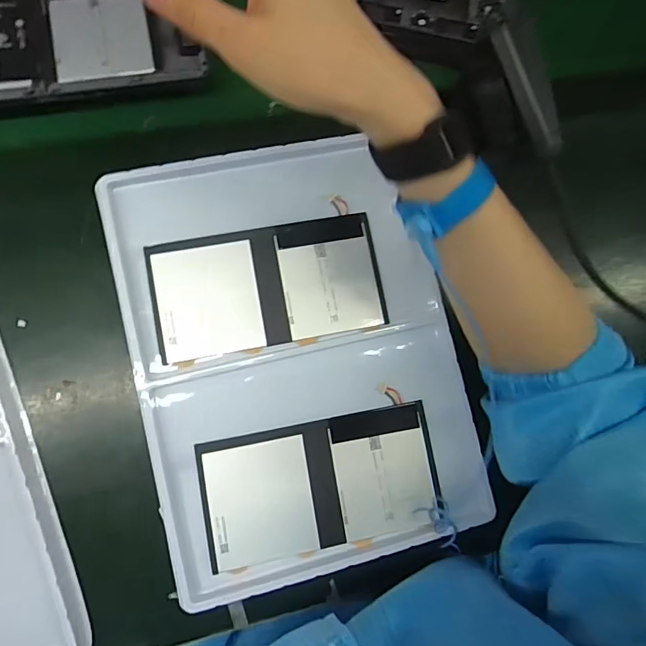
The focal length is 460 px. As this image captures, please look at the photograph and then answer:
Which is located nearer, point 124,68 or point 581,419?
point 581,419

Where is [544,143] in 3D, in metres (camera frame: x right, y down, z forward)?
(0.111, -0.090, 0.229)

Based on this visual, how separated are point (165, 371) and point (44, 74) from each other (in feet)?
0.817

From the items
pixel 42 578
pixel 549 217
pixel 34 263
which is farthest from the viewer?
pixel 549 217

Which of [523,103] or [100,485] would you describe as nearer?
[523,103]

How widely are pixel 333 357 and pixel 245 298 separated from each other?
0.081m

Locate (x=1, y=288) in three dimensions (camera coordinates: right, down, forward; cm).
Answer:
(-24.4, -2.6, 34.6)

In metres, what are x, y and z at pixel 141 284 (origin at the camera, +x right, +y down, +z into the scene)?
(-0.135, -0.029, 0.340)

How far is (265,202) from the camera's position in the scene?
369 mm

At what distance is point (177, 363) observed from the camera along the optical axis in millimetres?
338

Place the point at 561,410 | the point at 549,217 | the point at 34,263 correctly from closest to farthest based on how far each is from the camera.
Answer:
the point at 561,410 → the point at 34,263 → the point at 549,217

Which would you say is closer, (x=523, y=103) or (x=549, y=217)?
(x=523, y=103)

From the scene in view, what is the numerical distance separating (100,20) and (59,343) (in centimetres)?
25.6

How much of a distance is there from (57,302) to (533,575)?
374 millimetres

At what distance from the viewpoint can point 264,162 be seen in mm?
361

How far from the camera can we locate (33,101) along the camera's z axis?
35.4 centimetres

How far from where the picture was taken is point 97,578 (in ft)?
1.096

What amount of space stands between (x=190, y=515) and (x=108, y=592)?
0.281 feet

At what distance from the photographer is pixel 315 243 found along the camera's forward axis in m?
0.359

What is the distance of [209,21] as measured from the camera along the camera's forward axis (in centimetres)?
21.9

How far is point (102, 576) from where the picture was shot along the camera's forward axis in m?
0.335

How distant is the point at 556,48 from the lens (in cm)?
54.3

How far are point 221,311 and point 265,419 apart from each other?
88 millimetres
